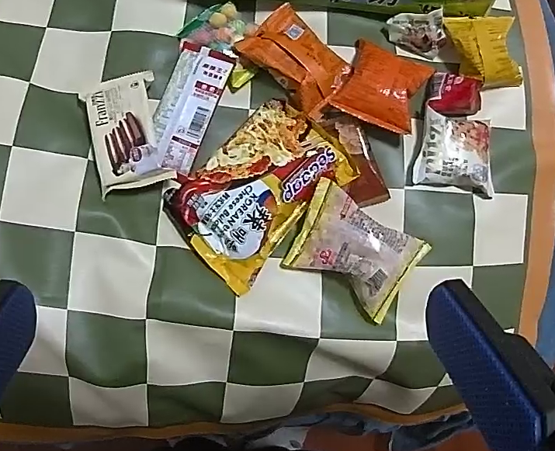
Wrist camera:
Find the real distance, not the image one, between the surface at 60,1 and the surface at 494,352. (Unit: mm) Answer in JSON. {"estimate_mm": 514}
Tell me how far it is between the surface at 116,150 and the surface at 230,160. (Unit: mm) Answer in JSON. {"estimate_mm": 103}
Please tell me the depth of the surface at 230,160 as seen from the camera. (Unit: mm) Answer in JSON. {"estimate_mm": 416}
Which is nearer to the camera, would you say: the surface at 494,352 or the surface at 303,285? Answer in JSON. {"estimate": "surface at 494,352"}
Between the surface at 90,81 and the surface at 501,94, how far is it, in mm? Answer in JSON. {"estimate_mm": 428}
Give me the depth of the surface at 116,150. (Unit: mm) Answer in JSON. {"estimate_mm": 408}
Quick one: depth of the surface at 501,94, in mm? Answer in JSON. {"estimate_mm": 461}
